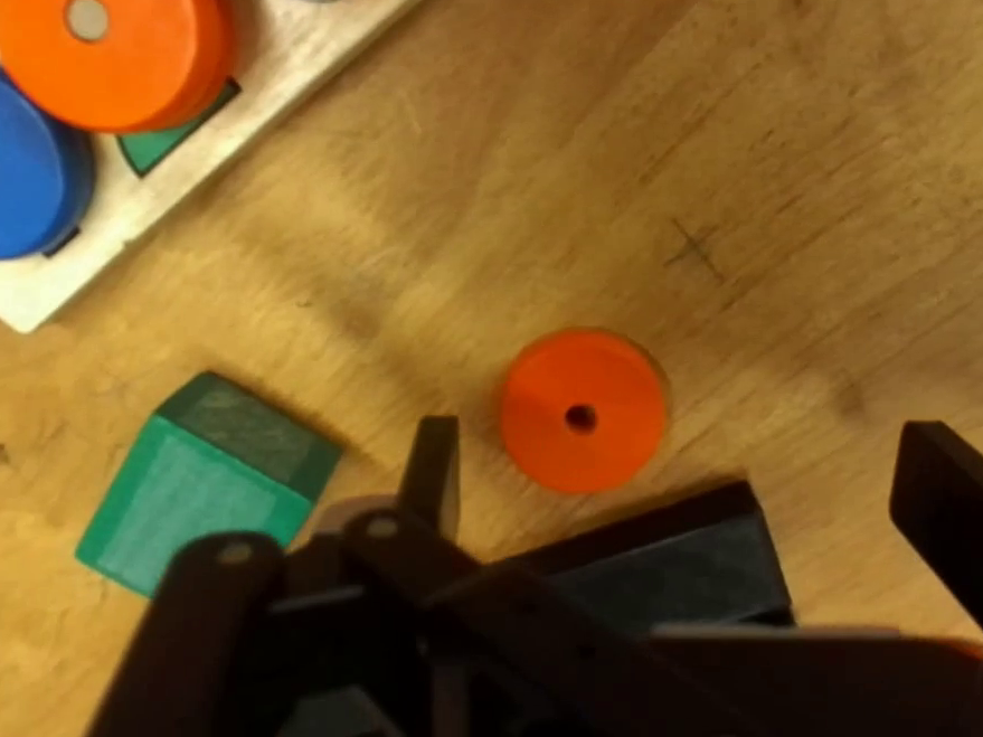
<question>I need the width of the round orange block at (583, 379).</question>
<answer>I'd estimate 3.5 cm.</answer>
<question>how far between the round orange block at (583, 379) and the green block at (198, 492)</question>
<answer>I get 7.9 cm.</answer>
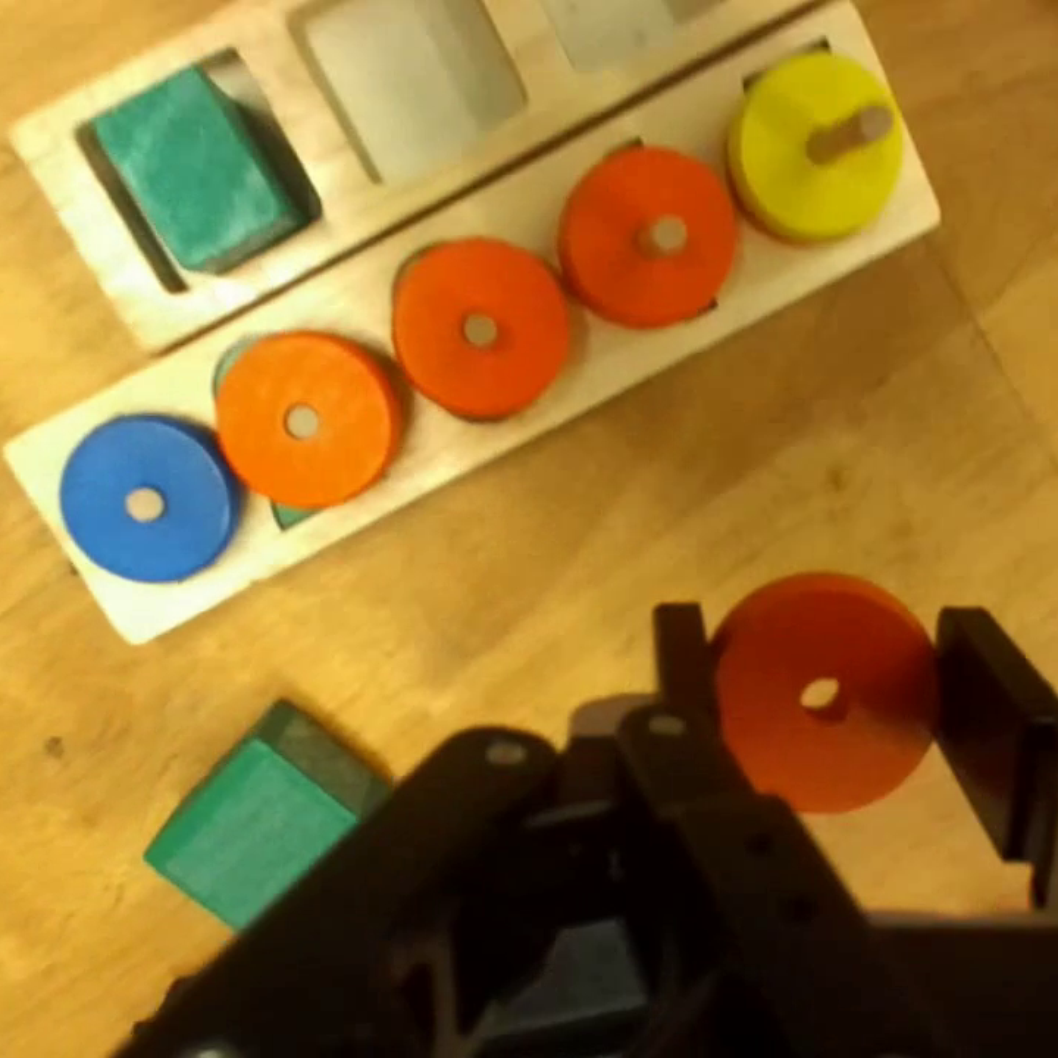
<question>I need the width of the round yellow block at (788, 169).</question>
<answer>I'd estimate 3.7 cm.</answer>
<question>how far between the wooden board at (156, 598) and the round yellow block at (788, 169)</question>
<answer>I get 16.8 cm.</answer>
